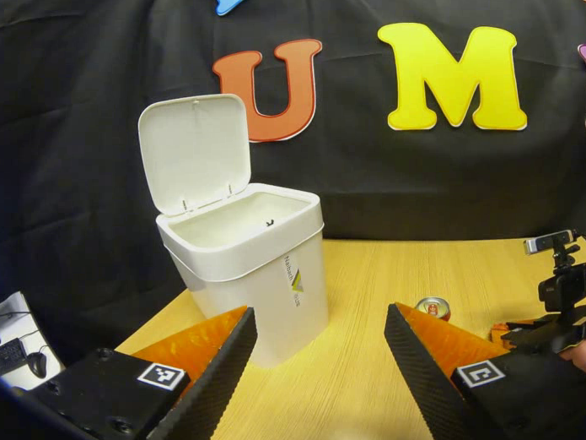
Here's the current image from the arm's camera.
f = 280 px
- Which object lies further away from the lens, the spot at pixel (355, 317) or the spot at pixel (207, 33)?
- The spot at pixel (207, 33).
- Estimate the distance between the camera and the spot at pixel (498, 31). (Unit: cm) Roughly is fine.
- 34 centimeters.
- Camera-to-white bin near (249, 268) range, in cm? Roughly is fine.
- 30 centimeters.
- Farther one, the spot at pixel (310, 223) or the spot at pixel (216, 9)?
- The spot at pixel (216, 9).
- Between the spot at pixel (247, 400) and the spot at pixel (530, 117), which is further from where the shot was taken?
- The spot at pixel (530, 117).
